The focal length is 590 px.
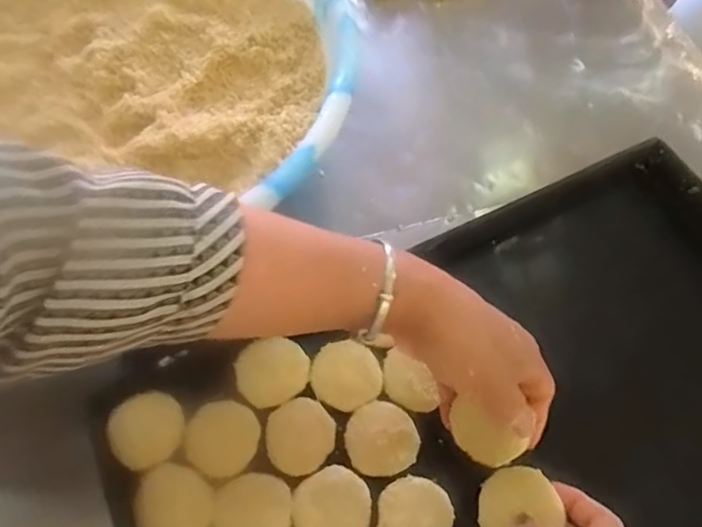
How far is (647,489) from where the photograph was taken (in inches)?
18.64

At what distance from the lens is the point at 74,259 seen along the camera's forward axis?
27.4 cm

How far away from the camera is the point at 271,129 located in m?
0.488

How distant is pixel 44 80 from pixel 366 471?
428 millimetres

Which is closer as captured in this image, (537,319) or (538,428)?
(538,428)

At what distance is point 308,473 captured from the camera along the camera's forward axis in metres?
0.453

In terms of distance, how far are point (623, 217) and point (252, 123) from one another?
36.3 centimetres

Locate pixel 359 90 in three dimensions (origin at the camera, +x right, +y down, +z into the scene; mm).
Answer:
(9, -181, 615)

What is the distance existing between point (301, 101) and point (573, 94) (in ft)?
1.035

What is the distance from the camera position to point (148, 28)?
535 mm

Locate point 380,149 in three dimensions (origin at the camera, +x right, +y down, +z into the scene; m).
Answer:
(0.030, -0.117, 0.601)

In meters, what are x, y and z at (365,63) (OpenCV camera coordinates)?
(0.015, -0.214, 0.627)

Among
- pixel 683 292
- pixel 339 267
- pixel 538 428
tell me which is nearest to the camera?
pixel 339 267

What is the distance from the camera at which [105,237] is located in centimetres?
28.0

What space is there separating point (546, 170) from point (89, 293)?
474mm

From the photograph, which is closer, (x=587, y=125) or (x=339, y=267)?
(x=339, y=267)

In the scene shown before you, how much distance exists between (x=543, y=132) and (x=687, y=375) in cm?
27.6

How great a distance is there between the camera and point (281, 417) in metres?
0.468

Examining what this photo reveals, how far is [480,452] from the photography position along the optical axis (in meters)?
0.416

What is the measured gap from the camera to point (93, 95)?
50.7cm

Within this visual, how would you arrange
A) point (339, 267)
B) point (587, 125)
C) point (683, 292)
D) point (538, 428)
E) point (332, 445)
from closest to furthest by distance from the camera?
point (339, 267) → point (538, 428) → point (332, 445) → point (683, 292) → point (587, 125)

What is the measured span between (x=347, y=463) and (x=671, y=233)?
1.214 feet

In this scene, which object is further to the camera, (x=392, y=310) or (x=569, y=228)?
(x=569, y=228)
